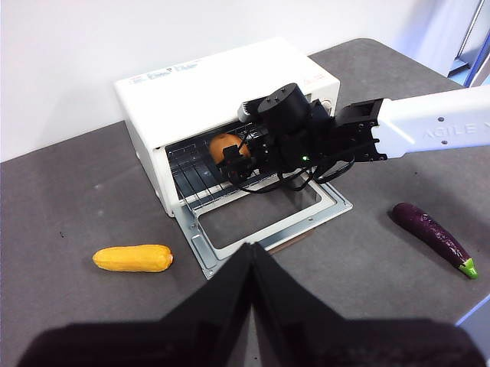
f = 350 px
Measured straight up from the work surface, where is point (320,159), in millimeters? 200
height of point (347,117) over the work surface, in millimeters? 266
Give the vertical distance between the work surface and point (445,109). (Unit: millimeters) 313
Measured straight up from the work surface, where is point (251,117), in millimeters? 211
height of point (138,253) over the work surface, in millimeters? 40
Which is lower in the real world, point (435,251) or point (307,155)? point (435,251)
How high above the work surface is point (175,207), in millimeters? 44
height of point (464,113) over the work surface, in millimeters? 316
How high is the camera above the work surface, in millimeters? 543
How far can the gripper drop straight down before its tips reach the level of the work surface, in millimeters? 431
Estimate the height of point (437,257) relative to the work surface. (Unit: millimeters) 0
